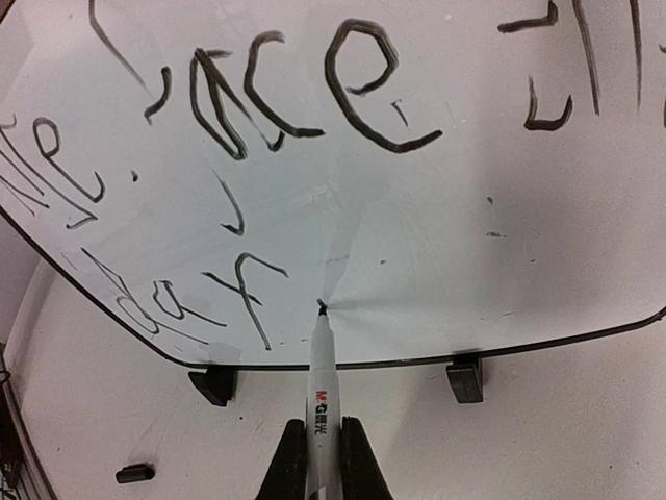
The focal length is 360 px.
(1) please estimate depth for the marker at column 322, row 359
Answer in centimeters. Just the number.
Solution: 11
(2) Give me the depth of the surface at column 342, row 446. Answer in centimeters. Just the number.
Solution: 8
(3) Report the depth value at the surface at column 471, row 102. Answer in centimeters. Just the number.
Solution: 7
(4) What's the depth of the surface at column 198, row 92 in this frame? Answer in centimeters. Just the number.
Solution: 8
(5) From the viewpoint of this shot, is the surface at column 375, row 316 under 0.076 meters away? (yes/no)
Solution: no
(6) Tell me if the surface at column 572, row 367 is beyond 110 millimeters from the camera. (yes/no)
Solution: yes
